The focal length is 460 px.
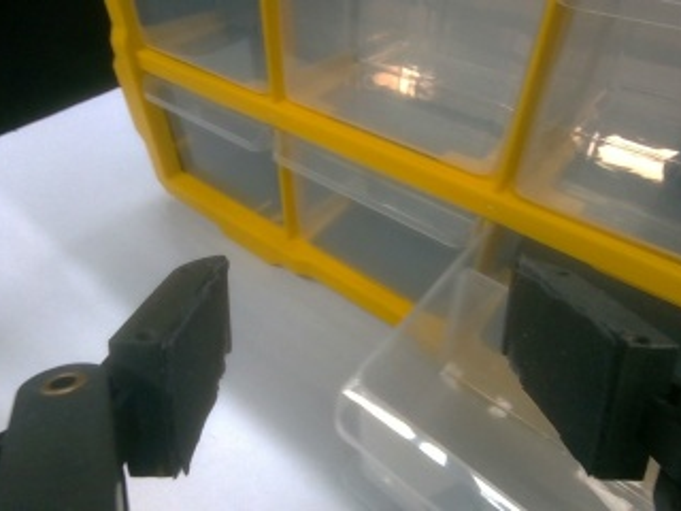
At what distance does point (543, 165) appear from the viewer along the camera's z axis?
17.0cm

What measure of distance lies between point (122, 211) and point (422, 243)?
24.9 centimetres

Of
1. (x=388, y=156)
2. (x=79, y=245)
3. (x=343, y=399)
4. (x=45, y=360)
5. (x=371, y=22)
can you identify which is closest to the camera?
(x=343, y=399)

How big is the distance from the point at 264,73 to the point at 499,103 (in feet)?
0.396

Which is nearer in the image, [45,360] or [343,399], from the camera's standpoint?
[343,399]

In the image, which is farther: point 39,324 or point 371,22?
point 39,324

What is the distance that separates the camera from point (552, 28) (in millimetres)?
141

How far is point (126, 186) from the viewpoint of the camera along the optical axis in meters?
0.384

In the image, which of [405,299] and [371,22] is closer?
[371,22]

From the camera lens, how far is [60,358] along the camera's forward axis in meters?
0.267

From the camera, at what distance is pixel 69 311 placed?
0.956ft

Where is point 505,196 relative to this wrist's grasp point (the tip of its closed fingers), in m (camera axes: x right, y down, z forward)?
(0.059, -0.029, 0.070)

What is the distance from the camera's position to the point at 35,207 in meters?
0.366

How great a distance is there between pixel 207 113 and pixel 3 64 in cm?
31.0

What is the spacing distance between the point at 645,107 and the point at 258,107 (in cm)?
17.2

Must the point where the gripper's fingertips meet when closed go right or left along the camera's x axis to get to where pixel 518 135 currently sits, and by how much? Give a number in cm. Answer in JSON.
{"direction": "right", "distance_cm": 5.8}

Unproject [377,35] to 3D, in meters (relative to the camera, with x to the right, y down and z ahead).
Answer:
(0.015, -0.090, 0.188)

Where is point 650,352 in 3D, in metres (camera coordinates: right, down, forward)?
(0.045, 0.014, 0.069)

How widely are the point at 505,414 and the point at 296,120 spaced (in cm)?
18.6

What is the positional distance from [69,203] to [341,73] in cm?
27.8

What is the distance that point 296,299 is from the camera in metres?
0.298

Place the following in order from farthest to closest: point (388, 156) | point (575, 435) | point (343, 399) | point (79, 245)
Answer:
1. point (79, 245)
2. point (388, 156)
3. point (343, 399)
4. point (575, 435)

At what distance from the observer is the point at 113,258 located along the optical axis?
1.065ft

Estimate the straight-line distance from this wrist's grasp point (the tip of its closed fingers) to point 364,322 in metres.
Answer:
0.177

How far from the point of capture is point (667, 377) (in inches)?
2.74

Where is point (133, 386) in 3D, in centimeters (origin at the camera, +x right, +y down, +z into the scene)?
(-3.0, 1.9, 6.6)

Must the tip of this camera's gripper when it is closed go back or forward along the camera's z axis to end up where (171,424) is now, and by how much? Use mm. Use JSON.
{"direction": "back", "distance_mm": 45}
